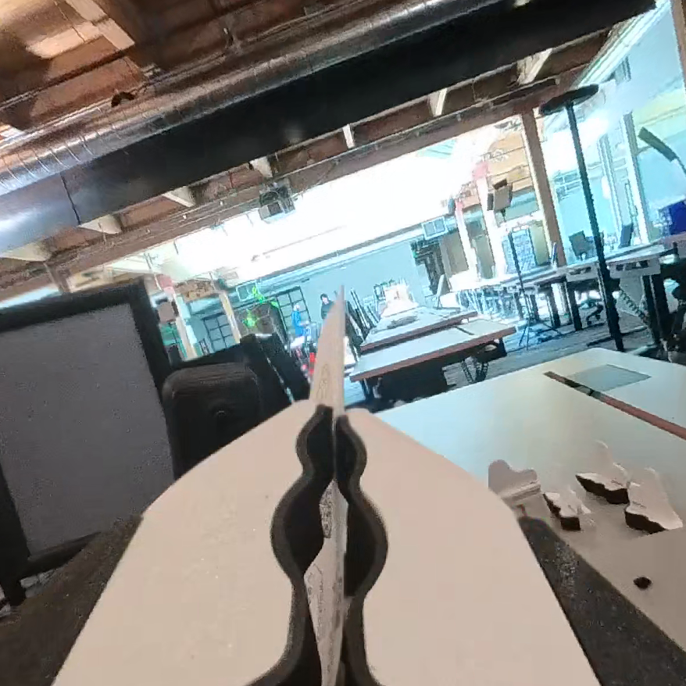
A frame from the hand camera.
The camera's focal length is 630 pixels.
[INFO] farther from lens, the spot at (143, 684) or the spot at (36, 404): the spot at (36, 404)
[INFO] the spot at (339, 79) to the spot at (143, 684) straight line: 5.57 m
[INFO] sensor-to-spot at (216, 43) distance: 5.05 m
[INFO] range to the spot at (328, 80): 5.29 m
